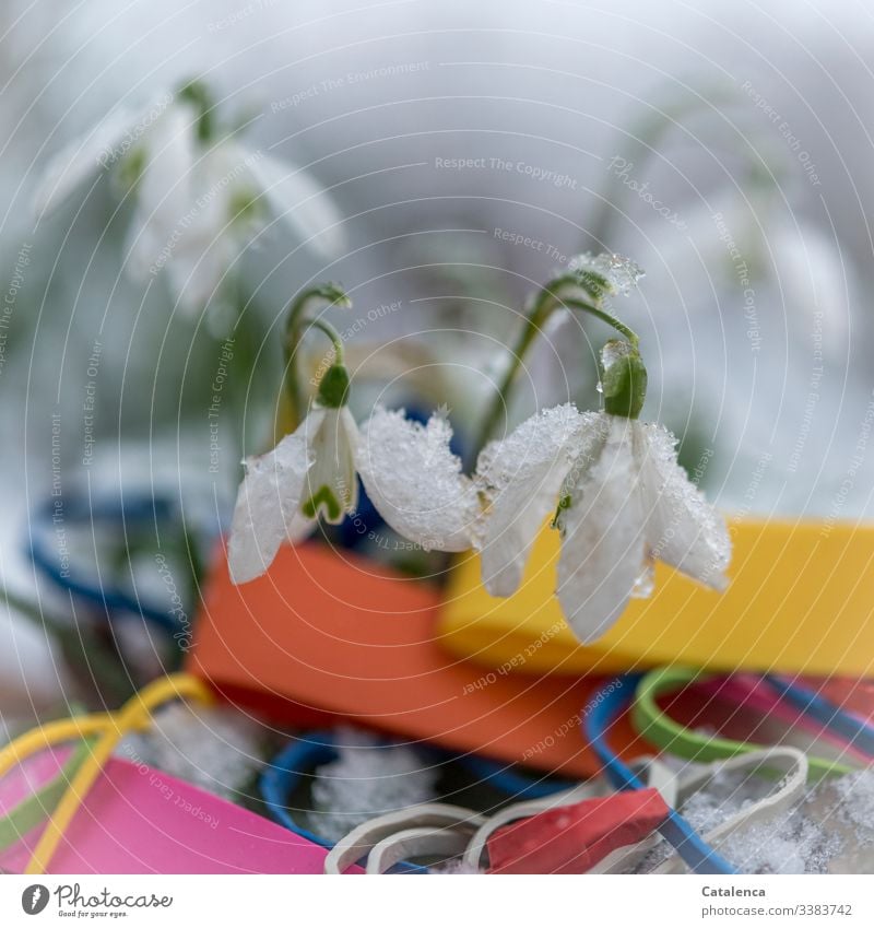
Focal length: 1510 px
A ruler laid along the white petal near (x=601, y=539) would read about 1.8 cm.
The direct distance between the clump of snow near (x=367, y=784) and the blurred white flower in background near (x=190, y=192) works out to 6.0 cm.
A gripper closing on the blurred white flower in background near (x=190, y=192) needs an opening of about 2.9 cm.
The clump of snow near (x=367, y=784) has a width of 1.2 cm.
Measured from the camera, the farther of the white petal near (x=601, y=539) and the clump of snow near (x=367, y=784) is the clump of snow.
